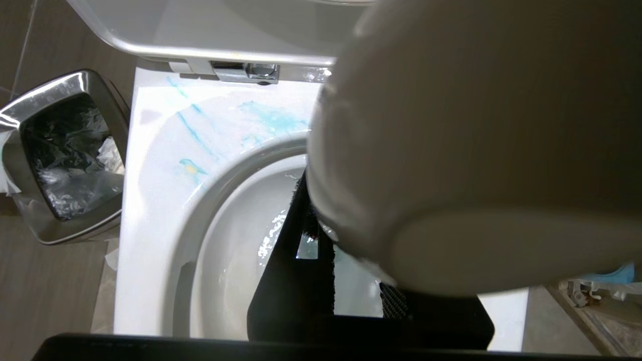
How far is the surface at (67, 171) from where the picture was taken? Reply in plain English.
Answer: About 0.500 meters.
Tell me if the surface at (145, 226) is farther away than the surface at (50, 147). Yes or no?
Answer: No
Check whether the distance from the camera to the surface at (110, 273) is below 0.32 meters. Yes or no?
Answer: No
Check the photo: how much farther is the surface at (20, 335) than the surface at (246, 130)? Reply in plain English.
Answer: It's 0.244 meters farther away.
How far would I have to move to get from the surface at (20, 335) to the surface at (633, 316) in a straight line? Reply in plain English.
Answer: Somewhere around 1.040 meters.
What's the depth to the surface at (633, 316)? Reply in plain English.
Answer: Roughly 0.518 meters.
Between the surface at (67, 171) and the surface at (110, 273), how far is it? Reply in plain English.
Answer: My estimate is 0.334 meters.
